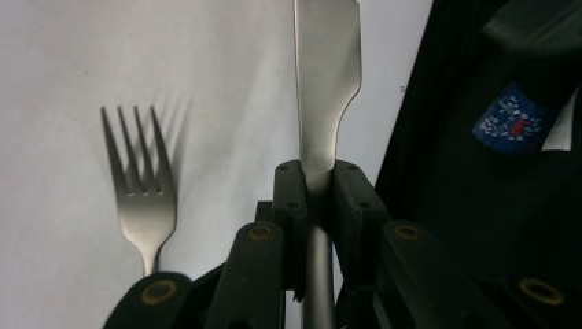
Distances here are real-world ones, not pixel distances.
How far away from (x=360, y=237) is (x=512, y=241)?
6.55 inches

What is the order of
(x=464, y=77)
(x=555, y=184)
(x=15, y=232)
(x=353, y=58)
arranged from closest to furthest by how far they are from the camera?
1. (x=353, y=58)
2. (x=15, y=232)
3. (x=555, y=184)
4. (x=464, y=77)

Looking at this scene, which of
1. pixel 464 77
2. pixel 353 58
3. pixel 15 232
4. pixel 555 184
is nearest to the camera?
pixel 353 58

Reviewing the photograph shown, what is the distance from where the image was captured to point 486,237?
0.183m

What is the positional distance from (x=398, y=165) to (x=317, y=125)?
0.348 ft

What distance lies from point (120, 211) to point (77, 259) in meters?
0.026

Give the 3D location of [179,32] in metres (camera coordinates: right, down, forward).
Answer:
(-0.049, -0.059, 0.131)

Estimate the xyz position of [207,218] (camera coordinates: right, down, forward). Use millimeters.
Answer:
(-38, 25, 137)

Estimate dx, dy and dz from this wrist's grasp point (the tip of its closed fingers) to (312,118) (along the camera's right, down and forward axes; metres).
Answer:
(-0.003, -0.021, -0.029)

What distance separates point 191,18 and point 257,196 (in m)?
0.086

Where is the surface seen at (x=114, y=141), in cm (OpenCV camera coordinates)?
(-7.5, -1.0, 12.6)

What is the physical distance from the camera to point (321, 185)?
0.291ft

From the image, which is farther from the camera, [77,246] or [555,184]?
[555,184]

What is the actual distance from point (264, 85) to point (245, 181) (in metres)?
0.046

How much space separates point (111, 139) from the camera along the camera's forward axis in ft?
0.413

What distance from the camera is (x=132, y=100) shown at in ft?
0.418

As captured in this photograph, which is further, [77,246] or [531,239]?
[531,239]

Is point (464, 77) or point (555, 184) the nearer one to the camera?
point (555, 184)

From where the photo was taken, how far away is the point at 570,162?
16.3 centimetres

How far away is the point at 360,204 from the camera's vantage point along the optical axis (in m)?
0.070

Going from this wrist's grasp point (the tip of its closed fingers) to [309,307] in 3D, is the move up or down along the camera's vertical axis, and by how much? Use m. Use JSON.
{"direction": "down", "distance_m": 0.038}

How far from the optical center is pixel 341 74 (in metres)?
0.083

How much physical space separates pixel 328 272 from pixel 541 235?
0.157m

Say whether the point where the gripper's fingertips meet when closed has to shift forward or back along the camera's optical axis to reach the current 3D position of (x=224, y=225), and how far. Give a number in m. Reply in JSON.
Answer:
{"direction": "forward", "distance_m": 0.025}

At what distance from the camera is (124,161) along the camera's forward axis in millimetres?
127

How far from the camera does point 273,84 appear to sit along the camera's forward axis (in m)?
0.142

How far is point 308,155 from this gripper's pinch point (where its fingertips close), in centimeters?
2.8
